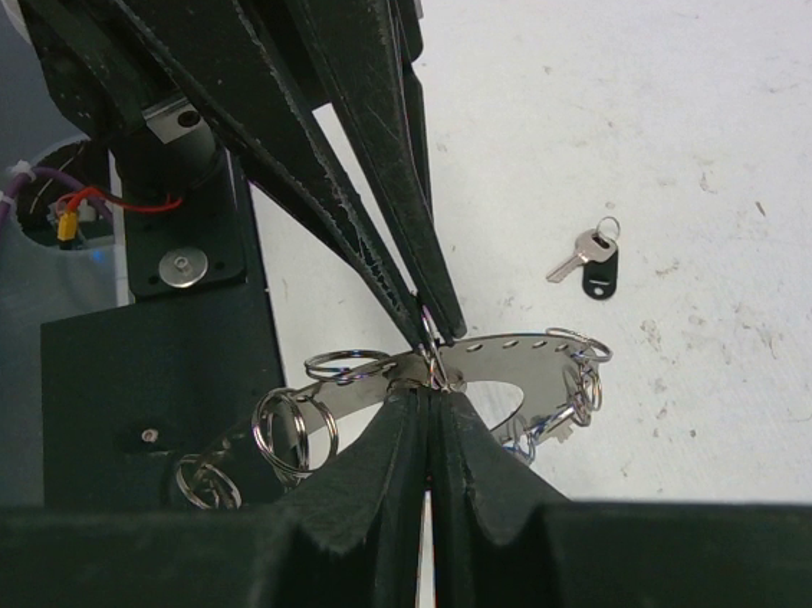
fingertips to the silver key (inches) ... 12
